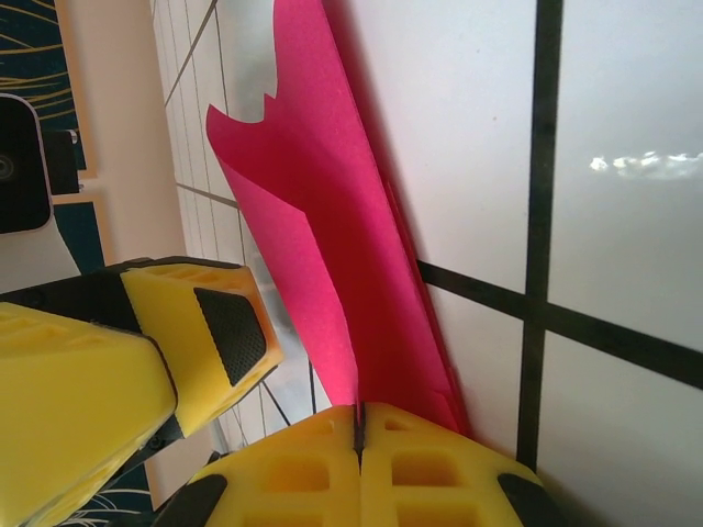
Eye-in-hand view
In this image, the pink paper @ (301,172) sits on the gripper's left.
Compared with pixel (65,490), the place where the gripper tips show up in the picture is higher.
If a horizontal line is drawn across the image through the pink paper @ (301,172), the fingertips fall below it.
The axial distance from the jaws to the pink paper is 2in.
